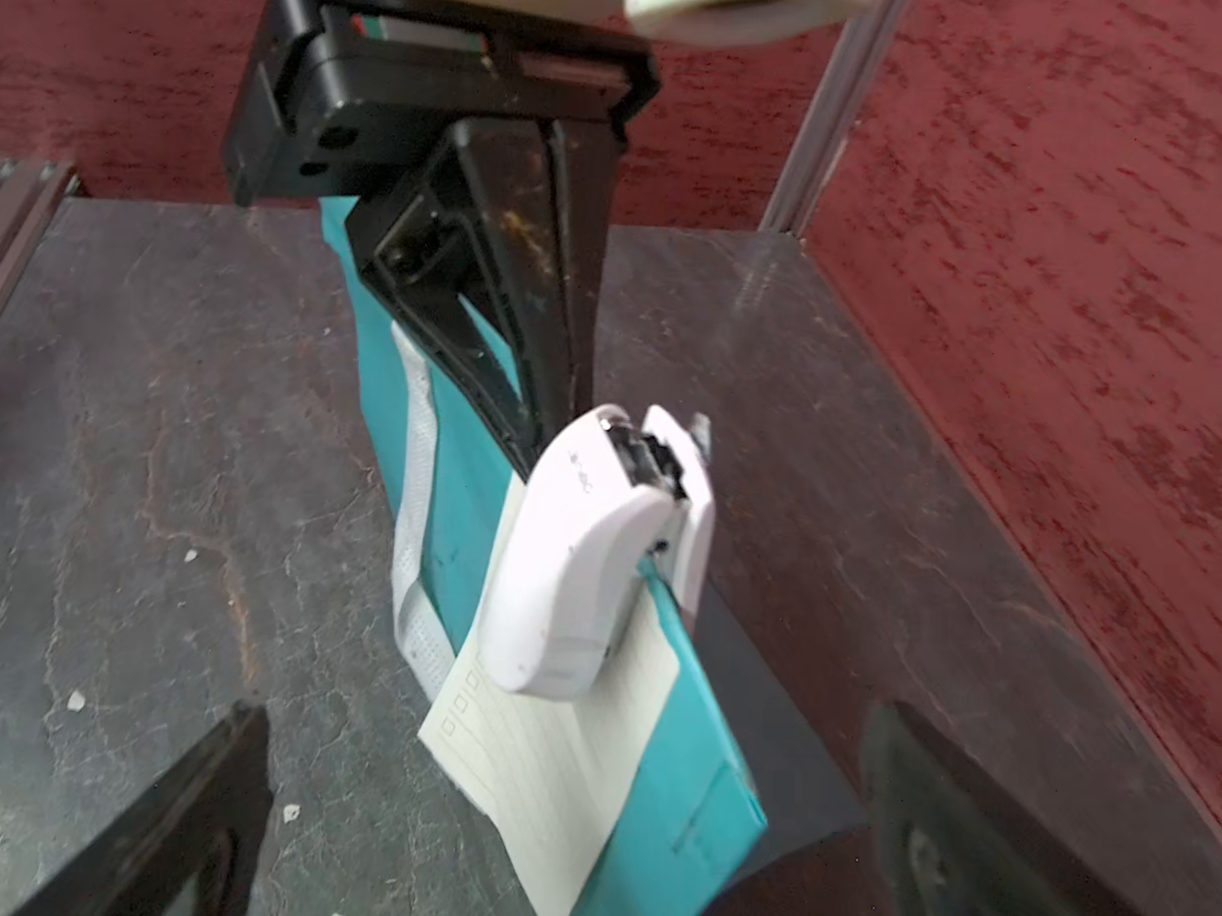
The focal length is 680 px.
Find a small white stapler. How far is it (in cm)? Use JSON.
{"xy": [620, 506], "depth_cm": 11.0}
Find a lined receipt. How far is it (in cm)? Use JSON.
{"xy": [540, 761], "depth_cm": 16.9}
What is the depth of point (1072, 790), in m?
0.383
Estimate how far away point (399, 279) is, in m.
0.176
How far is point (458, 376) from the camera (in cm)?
17.5
